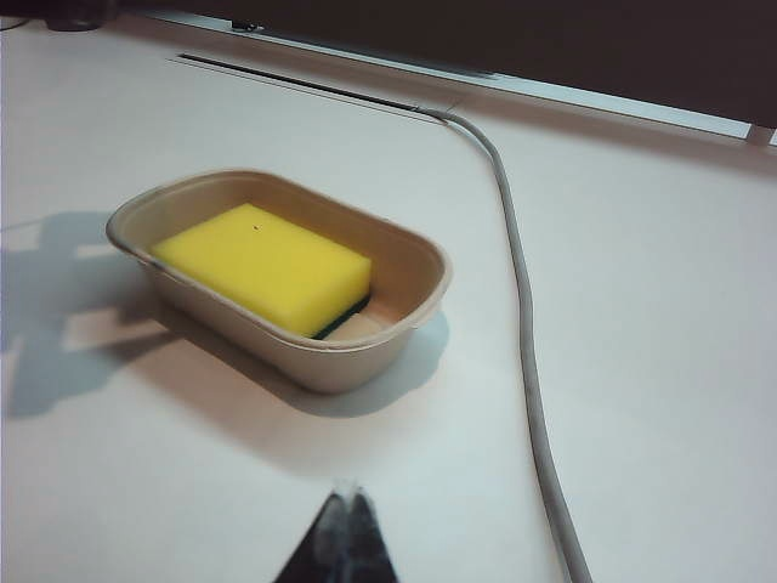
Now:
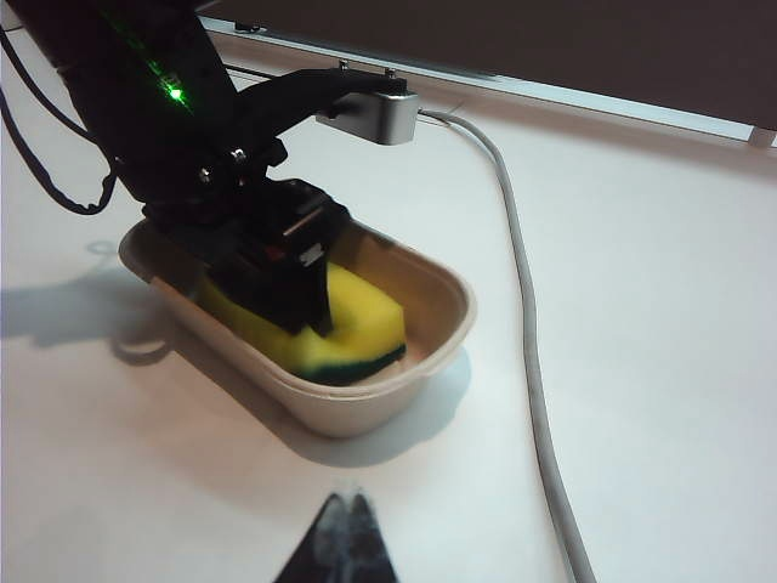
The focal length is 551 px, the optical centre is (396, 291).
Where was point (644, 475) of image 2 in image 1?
[641, 476]
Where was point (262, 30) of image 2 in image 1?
[260, 29]
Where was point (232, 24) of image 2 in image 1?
[229, 23]
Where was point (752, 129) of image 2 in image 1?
[750, 127]
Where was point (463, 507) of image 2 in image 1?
[455, 507]
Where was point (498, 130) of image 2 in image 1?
[496, 129]
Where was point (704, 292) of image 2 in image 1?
[704, 291]
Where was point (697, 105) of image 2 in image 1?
[698, 103]
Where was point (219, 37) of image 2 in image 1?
[216, 35]
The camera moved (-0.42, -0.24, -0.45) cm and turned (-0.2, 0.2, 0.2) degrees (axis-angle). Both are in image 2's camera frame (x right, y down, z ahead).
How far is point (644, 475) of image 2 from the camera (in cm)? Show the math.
In image 1: (641, 476)
Lens distortion: small
Corrected for the turn = (641, 476) rotated by (0.2, -0.2, -0.2) degrees = (639, 473)
Parallax in x = 639 - 644 = -5 px, too small to triangulate
Depth by eye: about 25.7 cm
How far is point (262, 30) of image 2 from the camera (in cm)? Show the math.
In image 1: (260, 29)
Lens distortion: small
Corrected for the turn = (260, 29) rotated by (0.2, -0.2, -0.2) degrees = (257, 27)
Parallax in x = 257 - 262 = -5 px, too small to triangulate
Depth by eye: about 84.1 cm
